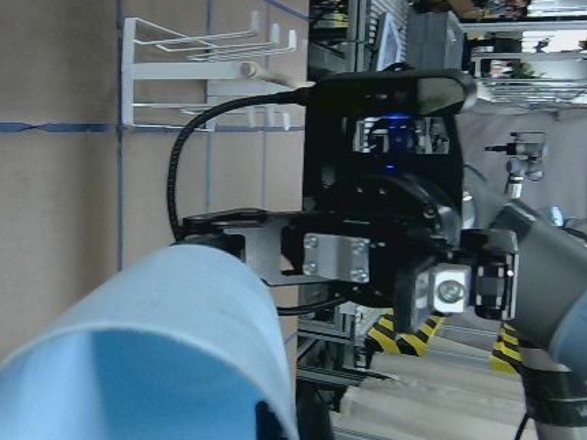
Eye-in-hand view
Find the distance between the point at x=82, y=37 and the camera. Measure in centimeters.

About 68.2 centimeters.

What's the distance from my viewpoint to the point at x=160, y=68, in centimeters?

About 75.1 centimeters.

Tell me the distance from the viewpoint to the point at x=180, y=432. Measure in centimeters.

About 19.8 centimeters.

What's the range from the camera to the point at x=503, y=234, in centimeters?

About 29.8 centimeters.

